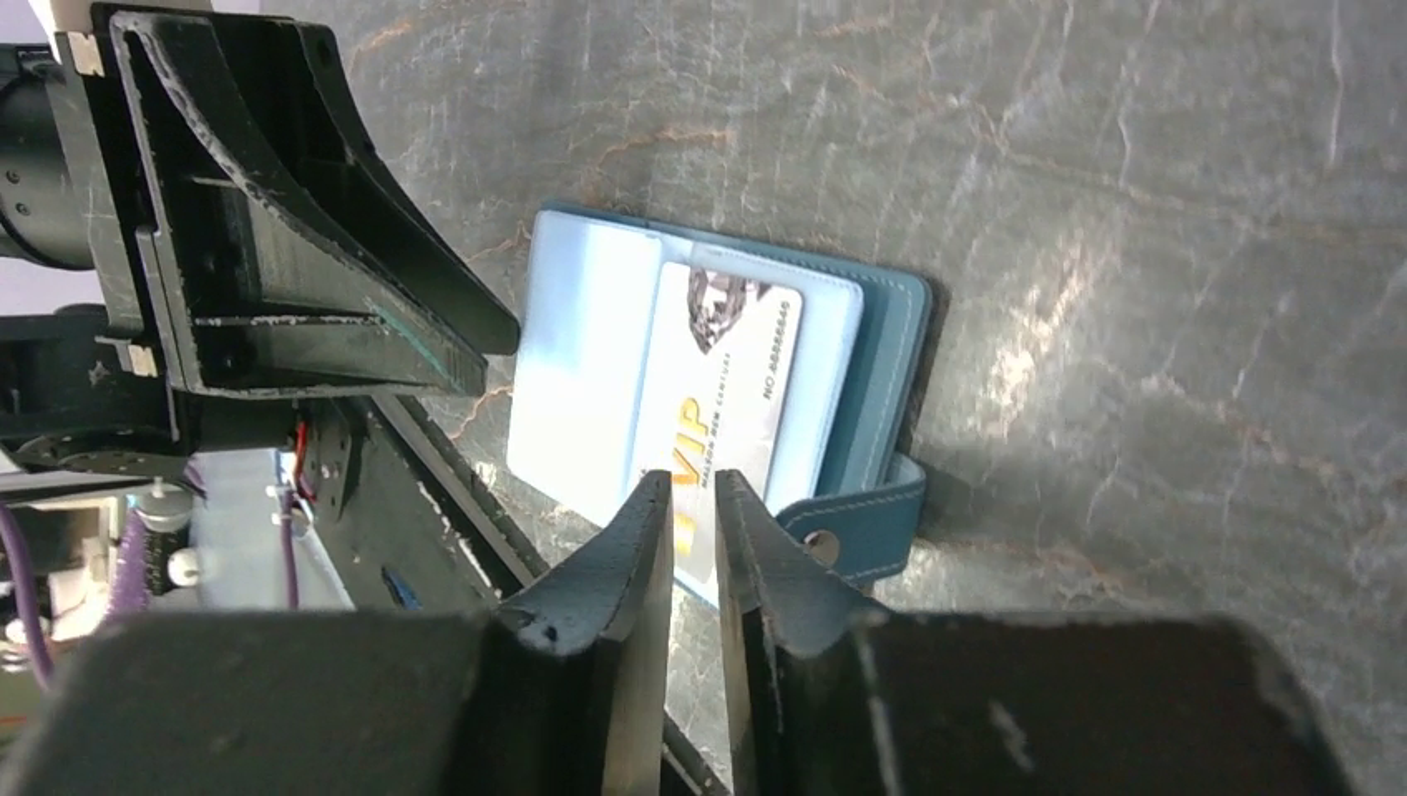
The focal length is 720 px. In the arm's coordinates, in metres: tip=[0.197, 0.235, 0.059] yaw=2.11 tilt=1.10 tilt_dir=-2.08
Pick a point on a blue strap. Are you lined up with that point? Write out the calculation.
Blue strap: at (861, 523)
Where the gripper would land, going straight down: (797, 470)
Offset right in the image ≈ 0.024 m
Offset up in the image ≈ -0.009 m
Image right, in the arm's axes = (cos(yaw), sin(yaw)) = (cos(2.11), sin(2.11)) = (-0.513, 0.858)
Image up, in the arm's axes = (-sin(yaw), cos(yaw)) = (-0.858, -0.513)
Move = offset right × image right + offset up × image up = 0.024 × (-0.513, 0.858) + (-0.009) × (-0.858, -0.513) = (-0.005, 0.025) m
New position = tip + move = (0.197, 0.235) + (-0.005, 0.025) = (0.192, 0.260) m
Distance to move = √((-0.005)² + 0.025²) = 0.025 m
Lined up (within 0.02 m)? 0.025 ≥ 0.02, so no
